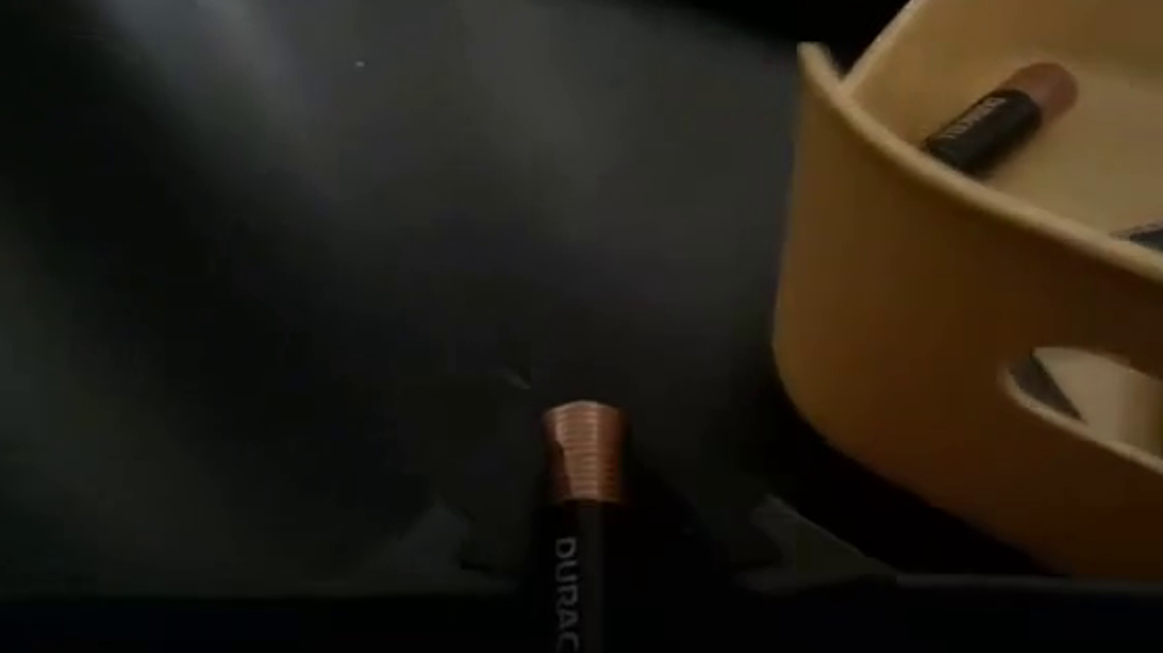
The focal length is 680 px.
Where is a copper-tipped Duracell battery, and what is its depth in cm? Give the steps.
Position in the image: (1030, 98)
Opposite edges: (986, 96), (1022, 144)
Size in the image = sqrt((1022 - 986)^2 + (144 - 96)^2) = 60 px
Physical size ≈ 1.2 cm
Depth = focal length * physical size / size in the image = 680 * 1.2 / 60 = 13.6 cm
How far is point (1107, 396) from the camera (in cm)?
10.3
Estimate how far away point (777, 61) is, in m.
0.175
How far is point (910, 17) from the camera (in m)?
0.109
